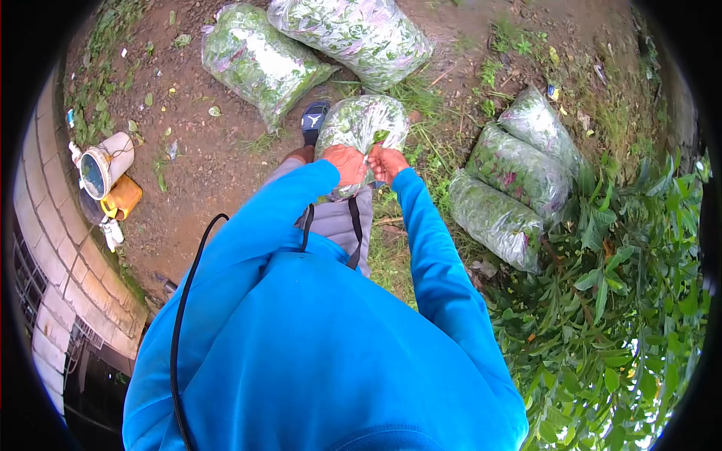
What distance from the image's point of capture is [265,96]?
0.65 metres

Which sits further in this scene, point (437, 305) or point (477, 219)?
point (477, 219)

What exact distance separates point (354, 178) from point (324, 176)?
3.20 inches

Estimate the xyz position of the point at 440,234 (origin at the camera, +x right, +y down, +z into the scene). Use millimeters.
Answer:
(136, -3, 406)

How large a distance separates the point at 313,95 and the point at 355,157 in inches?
24.96

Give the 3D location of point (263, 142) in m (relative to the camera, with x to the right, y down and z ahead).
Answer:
(-0.495, -0.448, 0.967)

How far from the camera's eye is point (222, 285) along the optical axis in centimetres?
19.3

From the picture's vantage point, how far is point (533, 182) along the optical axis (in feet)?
2.76

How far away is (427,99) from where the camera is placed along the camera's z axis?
91.1 cm

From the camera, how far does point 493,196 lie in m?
1.01

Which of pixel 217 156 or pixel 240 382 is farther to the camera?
pixel 217 156

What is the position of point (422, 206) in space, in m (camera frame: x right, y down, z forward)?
(0.109, -0.057, 0.434)

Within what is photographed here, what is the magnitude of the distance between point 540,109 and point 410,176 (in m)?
0.96

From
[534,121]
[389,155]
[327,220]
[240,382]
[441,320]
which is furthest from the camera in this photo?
[534,121]

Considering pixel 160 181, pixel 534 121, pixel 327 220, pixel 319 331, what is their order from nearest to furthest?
1. pixel 319 331
2. pixel 327 220
3. pixel 534 121
4. pixel 160 181

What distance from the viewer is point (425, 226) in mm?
422

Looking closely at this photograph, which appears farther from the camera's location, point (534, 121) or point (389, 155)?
point (534, 121)

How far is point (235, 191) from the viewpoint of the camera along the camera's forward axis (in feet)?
3.69

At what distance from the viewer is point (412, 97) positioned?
0.89 meters

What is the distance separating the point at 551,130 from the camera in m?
0.78

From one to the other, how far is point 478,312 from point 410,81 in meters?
0.96

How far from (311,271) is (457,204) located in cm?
107.8

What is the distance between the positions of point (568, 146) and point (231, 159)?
186.0 centimetres
